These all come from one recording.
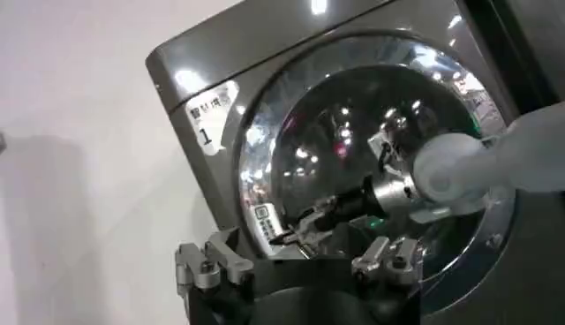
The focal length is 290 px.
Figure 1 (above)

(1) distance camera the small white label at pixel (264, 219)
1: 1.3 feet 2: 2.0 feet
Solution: 2
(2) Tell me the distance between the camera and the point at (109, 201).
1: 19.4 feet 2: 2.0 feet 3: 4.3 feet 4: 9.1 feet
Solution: 3
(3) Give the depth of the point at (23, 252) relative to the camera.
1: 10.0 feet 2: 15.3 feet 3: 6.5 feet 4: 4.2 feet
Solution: 4
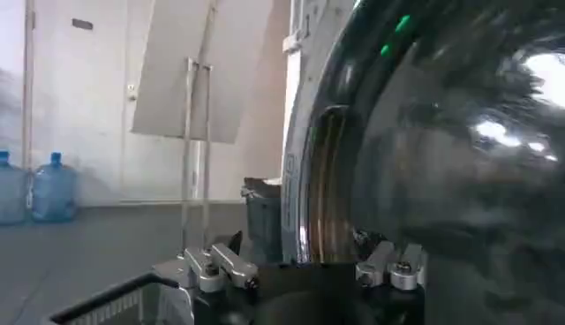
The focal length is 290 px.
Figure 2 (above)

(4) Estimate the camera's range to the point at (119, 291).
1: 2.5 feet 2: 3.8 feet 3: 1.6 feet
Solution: 1
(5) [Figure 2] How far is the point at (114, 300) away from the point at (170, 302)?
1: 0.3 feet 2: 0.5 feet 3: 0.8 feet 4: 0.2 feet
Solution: 2
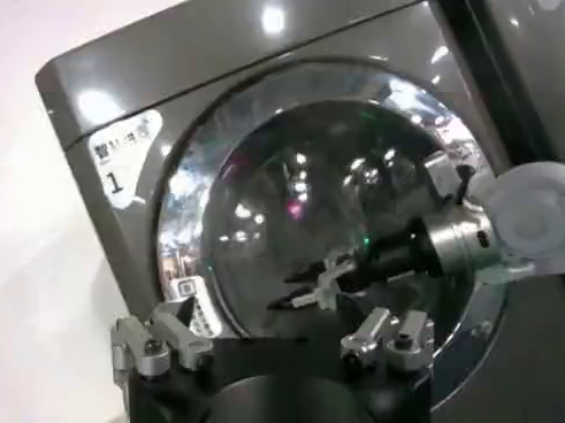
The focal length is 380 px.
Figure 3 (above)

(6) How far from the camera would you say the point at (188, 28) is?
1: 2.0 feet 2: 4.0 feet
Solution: 1
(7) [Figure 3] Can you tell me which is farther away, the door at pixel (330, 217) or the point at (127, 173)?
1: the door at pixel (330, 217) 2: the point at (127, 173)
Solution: 1
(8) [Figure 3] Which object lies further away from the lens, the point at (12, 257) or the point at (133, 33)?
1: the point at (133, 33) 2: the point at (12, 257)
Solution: 2
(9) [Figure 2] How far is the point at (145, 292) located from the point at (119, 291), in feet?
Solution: 0.3 feet
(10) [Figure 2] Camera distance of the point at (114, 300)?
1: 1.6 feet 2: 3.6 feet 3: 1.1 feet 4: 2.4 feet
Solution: 4
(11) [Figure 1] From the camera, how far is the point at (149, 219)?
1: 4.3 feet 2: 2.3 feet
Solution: 1
